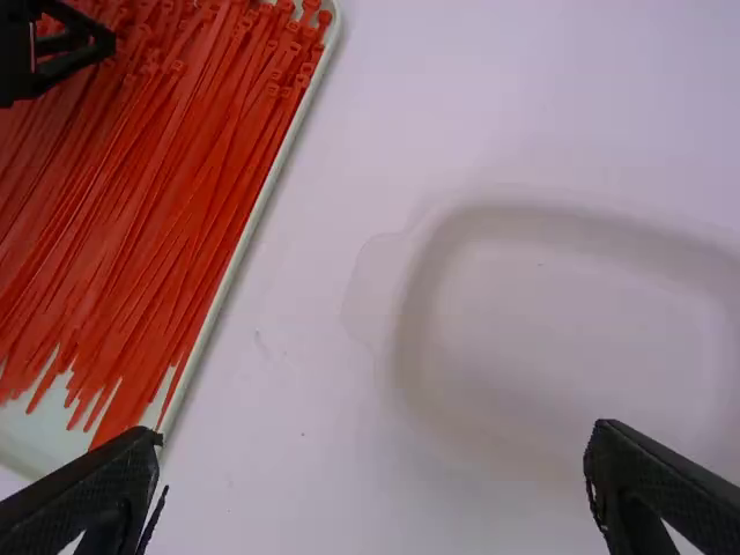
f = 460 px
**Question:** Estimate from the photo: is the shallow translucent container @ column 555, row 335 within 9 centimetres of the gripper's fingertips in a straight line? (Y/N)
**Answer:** N

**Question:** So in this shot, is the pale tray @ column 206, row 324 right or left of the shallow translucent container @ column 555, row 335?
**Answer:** left

